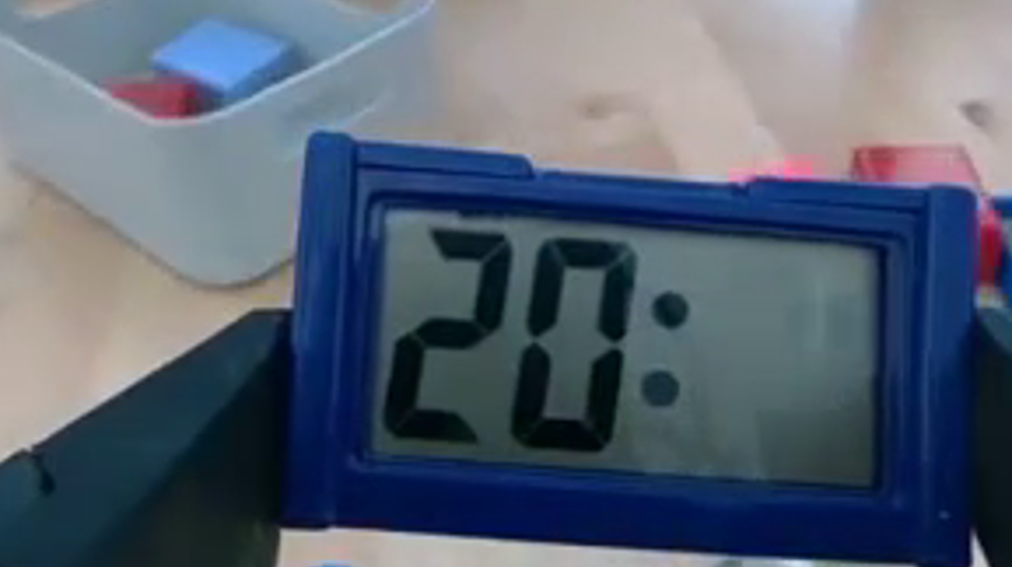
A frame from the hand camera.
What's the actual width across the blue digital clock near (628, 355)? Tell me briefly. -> Somewhere near 0.031 m.
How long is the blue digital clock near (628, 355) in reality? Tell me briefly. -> Somewhere around 0.059 m.
